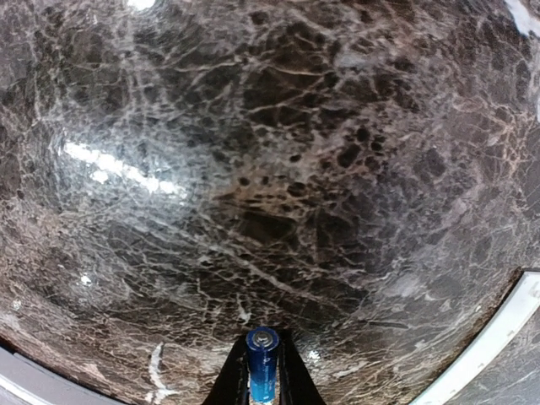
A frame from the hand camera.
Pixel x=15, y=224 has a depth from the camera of 74 mm.
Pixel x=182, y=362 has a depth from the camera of 103 mm.
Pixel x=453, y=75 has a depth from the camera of 51 mm.
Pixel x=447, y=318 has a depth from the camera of 88 mm.
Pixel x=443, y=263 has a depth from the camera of 75 mm.
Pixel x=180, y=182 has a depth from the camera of 66 mm.
